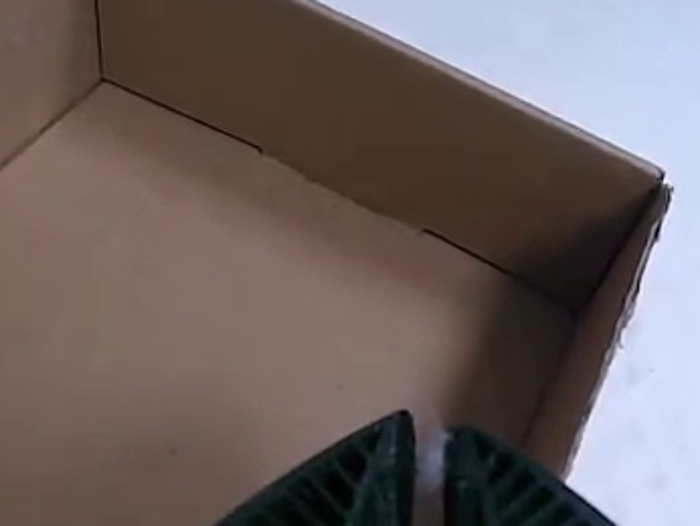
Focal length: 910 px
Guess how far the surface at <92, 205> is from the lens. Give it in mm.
260

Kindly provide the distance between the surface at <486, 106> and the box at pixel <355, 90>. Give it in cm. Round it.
4

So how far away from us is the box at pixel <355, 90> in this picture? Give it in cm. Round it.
24

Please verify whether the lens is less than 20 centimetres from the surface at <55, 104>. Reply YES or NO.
NO.

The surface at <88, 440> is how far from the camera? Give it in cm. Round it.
21

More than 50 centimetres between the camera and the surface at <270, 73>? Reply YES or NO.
NO.

